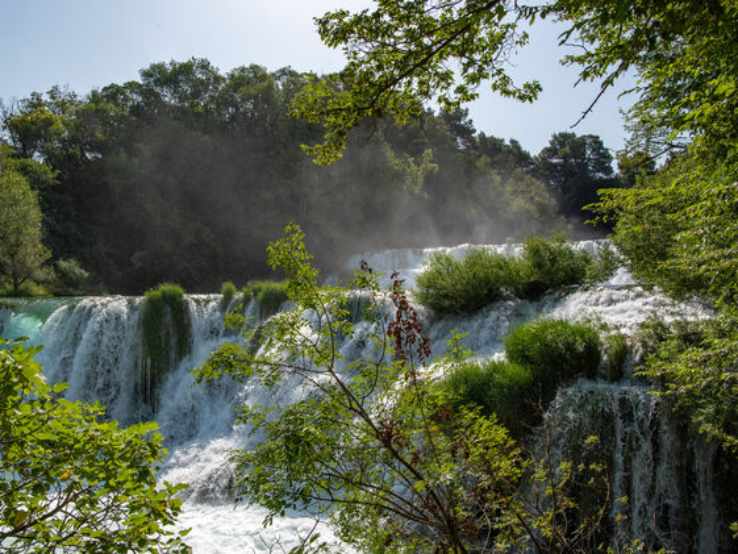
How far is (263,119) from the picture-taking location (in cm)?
2818

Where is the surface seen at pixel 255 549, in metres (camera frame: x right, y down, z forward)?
(-1.49, 3.58, 6.32)

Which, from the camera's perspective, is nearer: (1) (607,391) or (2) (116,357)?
(1) (607,391)

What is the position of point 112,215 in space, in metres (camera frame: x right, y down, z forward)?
(-13.18, -3.18, 24.42)

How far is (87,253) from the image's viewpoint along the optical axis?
21986 millimetres

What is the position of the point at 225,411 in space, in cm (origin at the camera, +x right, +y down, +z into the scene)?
(-309, 289, 1031)

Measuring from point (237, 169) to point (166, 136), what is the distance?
4.08 meters

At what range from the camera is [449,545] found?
2157 millimetres

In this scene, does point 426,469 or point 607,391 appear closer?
point 426,469

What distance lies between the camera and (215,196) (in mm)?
27017

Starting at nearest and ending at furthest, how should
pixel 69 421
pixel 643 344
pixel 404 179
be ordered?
pixel 69 421 < pixel 643 344 < pixel 404 179

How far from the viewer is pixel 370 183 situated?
1157 inches

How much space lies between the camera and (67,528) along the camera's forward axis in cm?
173

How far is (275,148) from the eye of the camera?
1083 inches

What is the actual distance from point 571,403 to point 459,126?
149 feet

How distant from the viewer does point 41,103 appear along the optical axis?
27.0 meters

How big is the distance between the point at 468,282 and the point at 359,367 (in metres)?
7.90

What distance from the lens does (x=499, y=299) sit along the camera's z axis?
1035 centimetres

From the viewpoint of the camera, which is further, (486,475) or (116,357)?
(116,357)

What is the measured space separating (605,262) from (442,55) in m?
7.86

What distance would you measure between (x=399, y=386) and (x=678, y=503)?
4.46 m

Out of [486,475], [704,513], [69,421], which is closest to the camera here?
[69,421]

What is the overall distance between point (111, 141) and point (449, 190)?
74.8 ft
